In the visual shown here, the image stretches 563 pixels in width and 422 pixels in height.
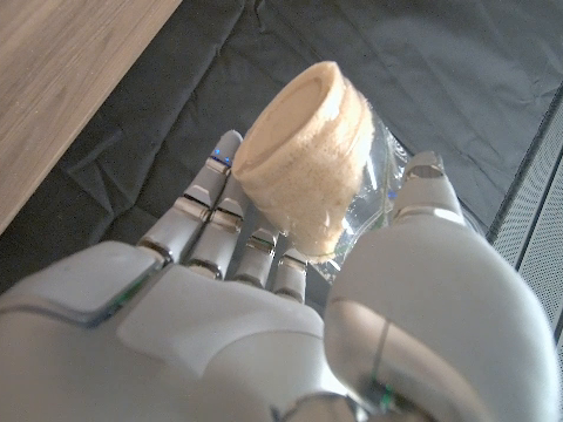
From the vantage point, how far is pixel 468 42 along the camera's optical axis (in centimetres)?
64.2

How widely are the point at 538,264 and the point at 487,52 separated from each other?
1030 mm

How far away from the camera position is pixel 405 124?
23.20 inches

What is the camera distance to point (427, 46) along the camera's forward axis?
0.602 m

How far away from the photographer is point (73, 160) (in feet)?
1.264

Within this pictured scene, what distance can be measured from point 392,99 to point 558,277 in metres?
1.185

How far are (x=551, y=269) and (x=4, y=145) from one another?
1733mm

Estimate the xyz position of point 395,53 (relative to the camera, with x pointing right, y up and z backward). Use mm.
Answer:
(245, 312, -575)

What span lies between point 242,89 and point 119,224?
0.293 metres

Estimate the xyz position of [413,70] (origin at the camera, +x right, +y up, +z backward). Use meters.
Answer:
(0.292, 0.286, -0.592)

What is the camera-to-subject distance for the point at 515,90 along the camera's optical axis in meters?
0.703

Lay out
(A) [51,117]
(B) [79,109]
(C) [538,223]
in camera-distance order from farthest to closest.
1. (C) [538,223]
2. (B) [79,109]
3. (A) [51,117]

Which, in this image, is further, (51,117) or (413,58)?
(413,58)

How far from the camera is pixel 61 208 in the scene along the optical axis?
383mm

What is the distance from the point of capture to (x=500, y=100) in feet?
2.251

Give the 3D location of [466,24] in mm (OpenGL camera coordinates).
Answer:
(437, 408, -638)

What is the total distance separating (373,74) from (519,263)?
51.09 inches

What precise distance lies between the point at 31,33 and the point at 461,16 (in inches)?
31.72

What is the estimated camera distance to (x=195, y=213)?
4.24 inches

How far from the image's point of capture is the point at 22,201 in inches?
13.44

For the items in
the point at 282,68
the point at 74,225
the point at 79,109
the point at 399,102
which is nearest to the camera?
the point at 79,109

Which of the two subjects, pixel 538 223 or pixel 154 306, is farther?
pixel 538 223

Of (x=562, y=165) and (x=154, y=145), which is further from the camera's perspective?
(x=562, y=165)
